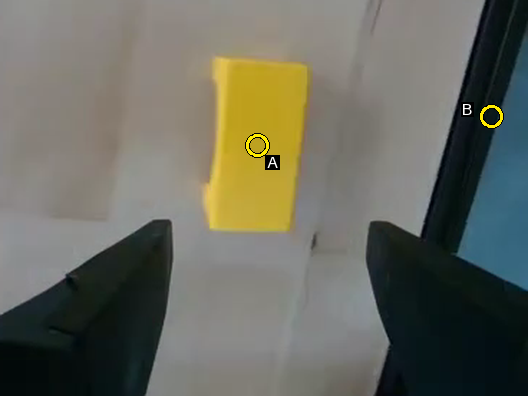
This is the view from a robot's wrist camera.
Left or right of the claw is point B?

Right.

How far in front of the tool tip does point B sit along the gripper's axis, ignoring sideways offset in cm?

Approx. 11.1cm.

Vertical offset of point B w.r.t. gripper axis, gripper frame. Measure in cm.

0.3cm up.

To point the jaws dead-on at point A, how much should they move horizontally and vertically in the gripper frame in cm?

0.2cm to the left, 0.4cm up.

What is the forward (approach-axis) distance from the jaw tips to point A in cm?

Approx. 6.4cm.

